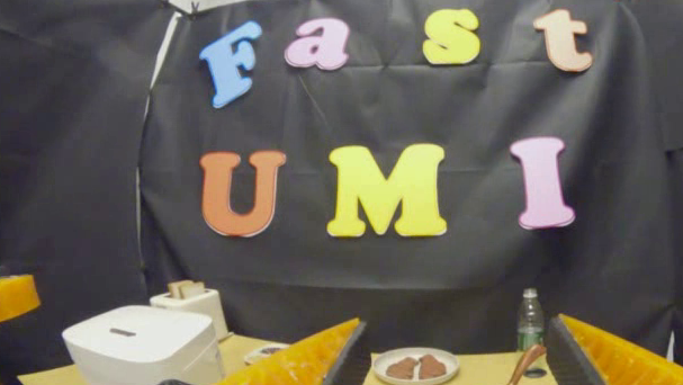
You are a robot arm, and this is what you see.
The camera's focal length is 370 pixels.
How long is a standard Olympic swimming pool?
A standard Olympic swimming pool is 50 metres long.
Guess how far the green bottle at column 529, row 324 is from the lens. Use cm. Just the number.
66.6
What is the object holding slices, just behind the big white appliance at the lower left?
It is a toaster.
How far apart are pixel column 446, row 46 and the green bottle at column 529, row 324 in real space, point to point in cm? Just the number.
97.1
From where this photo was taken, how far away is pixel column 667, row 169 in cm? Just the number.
77.0
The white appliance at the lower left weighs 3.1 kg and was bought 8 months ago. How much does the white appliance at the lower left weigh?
The white appliance weighs 3.1 kg.
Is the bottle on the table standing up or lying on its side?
The bottle is standing upright.
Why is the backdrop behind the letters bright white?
It isn't white; it's black.
